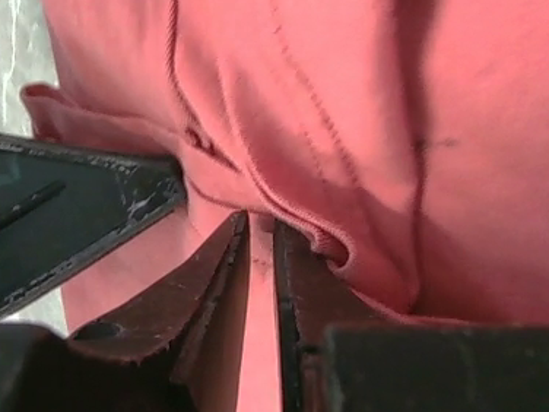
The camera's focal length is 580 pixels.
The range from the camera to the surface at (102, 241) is 18 cm.
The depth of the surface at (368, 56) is 10 cm.
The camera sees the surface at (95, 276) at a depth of 25 cm.
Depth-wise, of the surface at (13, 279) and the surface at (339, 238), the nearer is the surface at (339, 238).
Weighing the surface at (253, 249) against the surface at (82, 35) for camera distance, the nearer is the surface at (253, 249).
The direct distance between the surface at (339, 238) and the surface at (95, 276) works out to 16 cm.
